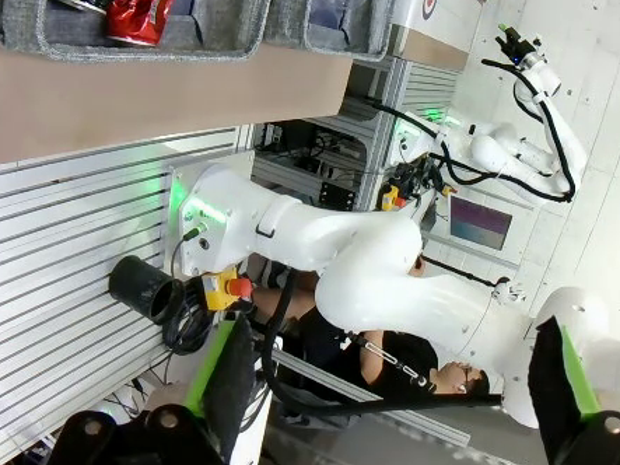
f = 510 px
What's the distance from my viewpoint to the spot at pixel (146, 262)? (in centimeters) -> 85 cm
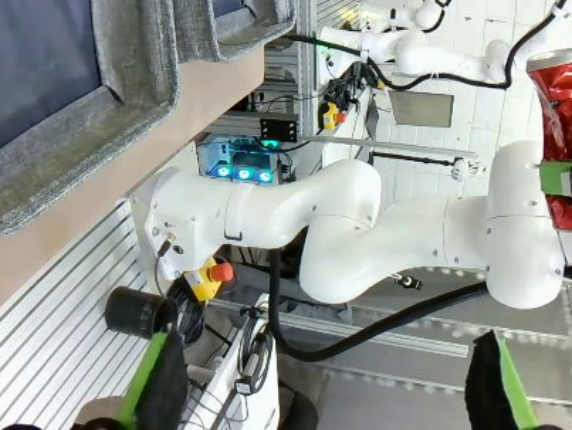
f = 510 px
What's the distance from my viewpoint to the spot at pixel (20, 358)? (in centimeters) -> 63 cm
